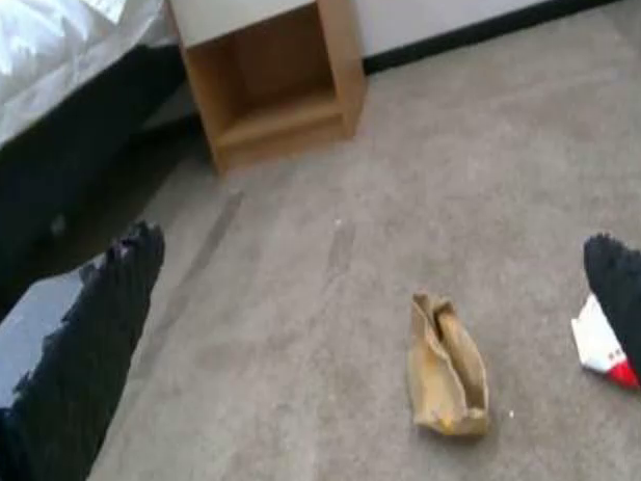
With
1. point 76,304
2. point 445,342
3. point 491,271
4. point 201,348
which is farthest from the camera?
point 201,348

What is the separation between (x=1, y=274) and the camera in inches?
34.22

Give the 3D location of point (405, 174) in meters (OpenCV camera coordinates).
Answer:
(0.185, -0.108, 1.092)

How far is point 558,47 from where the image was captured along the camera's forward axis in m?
1.310

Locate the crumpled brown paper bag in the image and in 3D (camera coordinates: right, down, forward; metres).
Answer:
[448, 370], at (0.154, 0.117, 0.605)

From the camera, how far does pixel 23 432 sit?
0.226ft

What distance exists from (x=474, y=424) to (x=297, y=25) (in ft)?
3.961

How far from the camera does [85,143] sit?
1089 mm

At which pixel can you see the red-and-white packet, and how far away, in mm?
(601,349), 586 mm

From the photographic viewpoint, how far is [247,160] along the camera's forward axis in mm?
1426

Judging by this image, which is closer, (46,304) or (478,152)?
(46,304)

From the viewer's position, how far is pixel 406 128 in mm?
1264

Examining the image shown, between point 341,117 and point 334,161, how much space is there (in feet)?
0.355

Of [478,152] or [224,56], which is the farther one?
[224,56]

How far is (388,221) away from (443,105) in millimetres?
424

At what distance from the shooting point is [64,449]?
0.078m

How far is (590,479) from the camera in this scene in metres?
0.505

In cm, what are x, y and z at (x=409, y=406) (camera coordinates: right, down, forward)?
(11.5, 16.0, 64.5)

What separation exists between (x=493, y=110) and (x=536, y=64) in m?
0.217
